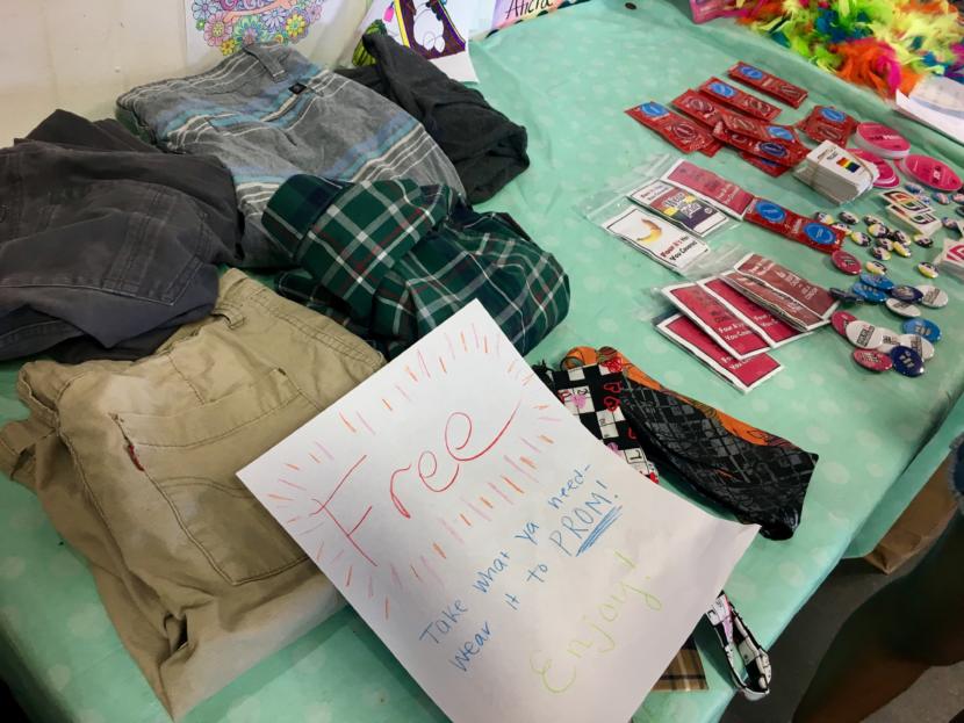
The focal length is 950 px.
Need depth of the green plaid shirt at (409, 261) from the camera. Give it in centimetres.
84.9 centimetres.
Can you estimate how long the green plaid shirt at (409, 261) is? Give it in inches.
10.8 inches.
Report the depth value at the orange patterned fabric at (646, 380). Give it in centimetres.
89.1 centimetres.
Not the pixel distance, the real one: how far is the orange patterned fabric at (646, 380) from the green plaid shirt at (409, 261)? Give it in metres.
0.248 metres.
